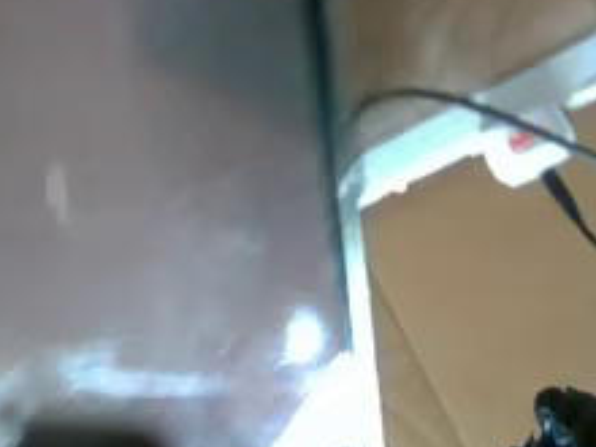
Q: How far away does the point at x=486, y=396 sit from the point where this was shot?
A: 983 millimeters.
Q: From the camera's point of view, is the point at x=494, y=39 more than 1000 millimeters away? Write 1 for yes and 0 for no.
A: 0
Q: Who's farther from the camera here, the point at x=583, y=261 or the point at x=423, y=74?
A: The point at x=583, y=261.
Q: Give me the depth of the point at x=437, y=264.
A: 1004 millimeters.
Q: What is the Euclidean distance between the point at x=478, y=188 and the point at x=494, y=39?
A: 563 millimeters.
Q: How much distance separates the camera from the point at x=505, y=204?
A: 1006 millimeters.
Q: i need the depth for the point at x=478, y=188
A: 1012 millimeters.
